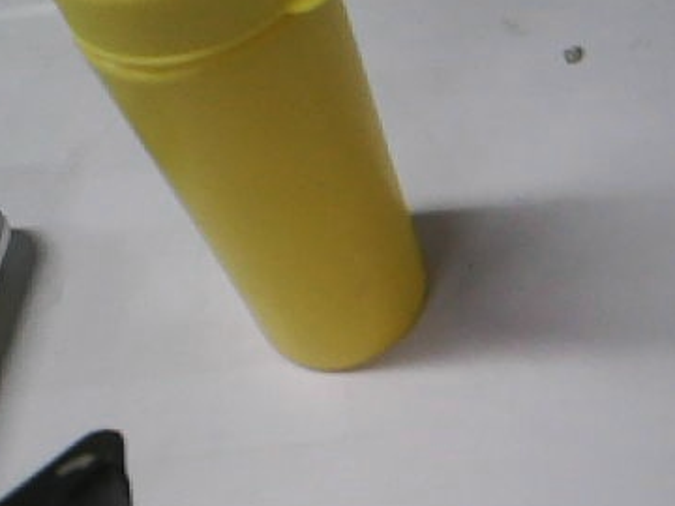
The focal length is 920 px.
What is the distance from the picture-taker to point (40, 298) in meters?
0.373

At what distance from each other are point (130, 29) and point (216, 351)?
6.46 inches

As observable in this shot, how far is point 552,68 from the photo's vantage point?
0.382 m

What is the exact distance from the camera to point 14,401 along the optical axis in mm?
348

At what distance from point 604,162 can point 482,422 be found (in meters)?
0.117

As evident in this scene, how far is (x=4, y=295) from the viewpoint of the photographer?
37.8 cm

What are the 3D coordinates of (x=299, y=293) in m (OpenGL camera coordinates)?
(-0.012, -0.012, -0.287)

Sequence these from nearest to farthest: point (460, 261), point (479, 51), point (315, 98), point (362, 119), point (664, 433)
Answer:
point (315, 98)
point (362, 119)
point (664, 433)
point (460, 261)
point (479, 51)

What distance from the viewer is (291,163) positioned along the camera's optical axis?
0.787 feet

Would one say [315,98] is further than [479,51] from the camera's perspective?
No

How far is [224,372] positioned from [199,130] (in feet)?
0.436

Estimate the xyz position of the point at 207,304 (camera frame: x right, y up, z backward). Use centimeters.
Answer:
(-4.9, -1.9, -35.3)

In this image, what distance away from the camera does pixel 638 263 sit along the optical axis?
31.9 cm

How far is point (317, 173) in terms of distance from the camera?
24.7 cm

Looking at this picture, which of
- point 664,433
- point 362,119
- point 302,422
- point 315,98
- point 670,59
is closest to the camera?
point 315,98

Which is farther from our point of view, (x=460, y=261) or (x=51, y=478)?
(x=460, y=261)

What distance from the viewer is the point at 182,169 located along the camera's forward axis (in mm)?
238

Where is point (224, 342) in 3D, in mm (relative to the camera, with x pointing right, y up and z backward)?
(-41, -32, -342)

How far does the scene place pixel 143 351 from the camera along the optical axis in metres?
0.348

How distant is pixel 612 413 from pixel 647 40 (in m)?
0.171

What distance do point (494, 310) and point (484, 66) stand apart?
0.122m

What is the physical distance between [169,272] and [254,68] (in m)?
0.169
